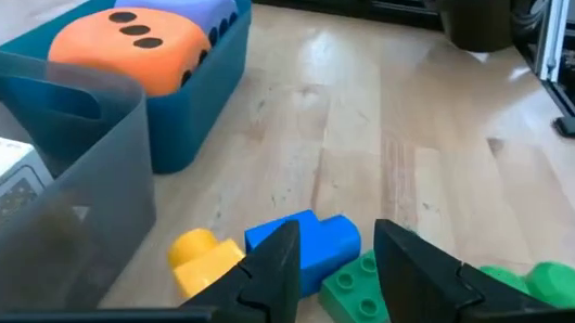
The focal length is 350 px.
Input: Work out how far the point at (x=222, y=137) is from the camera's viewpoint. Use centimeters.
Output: About 27.8cm.
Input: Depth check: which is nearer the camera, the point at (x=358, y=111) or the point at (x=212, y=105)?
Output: The point at (x=212, y=105).
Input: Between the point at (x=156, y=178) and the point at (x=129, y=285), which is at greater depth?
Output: The point at (x=156, y=178).
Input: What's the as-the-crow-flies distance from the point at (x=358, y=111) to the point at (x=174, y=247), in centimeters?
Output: About 20.8cm.
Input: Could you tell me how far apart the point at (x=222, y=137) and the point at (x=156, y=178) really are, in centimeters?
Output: About 6.1cm.
